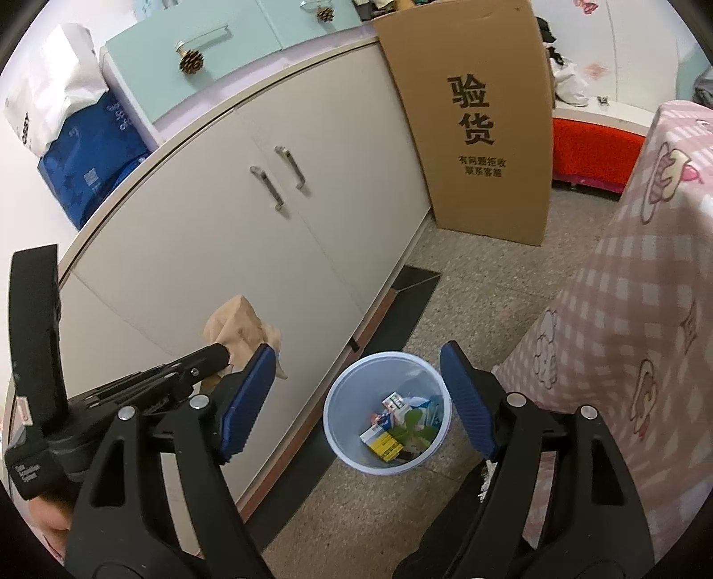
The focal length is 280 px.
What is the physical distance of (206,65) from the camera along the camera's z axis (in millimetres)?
377

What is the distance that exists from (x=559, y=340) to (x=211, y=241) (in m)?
0.504

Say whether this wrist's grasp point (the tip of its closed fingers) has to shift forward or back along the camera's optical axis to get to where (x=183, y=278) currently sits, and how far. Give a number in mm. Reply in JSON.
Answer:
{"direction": "forward", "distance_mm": 266}

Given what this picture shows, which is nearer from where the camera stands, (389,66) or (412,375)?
(412,375)

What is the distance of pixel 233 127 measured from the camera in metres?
0.396

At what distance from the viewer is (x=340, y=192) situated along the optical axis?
25.60 inches

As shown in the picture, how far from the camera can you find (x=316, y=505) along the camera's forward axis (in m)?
0.567

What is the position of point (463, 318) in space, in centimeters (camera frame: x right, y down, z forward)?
(32.7, 13.9, 80.1)

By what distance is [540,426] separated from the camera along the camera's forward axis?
2.27 inches

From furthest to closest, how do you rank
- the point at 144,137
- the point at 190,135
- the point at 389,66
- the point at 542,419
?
the point at 389,66
the point at 144,137
the point at 190,135
the point at 542,419

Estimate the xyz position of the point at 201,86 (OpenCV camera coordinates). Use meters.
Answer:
(-0.319, -0.383, 0.394)

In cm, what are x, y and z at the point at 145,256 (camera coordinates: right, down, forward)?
(-32.9, -2.6, 33.2)

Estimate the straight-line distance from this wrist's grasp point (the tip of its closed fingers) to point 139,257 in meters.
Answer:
0.394

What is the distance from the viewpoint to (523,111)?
0.536m

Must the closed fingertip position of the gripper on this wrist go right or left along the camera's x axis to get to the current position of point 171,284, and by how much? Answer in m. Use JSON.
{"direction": "left", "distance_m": 0.308}

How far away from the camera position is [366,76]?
2.005ft

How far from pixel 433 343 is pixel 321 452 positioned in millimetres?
471

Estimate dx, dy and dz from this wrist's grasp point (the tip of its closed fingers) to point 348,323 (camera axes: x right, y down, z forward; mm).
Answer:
(-28, 109, 667)

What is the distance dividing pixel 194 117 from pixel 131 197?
239mm

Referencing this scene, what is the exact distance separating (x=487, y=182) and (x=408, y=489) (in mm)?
935

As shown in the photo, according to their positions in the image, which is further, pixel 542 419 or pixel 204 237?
pixel 204 237

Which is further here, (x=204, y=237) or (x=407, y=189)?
(x=407, y=189)

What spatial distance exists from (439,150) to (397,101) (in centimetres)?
20.9

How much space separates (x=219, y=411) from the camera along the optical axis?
0.068 metres

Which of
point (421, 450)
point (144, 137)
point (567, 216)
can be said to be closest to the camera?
point (144, 137)

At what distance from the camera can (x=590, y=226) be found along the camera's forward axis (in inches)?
31.01

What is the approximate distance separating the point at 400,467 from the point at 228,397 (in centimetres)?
43.5
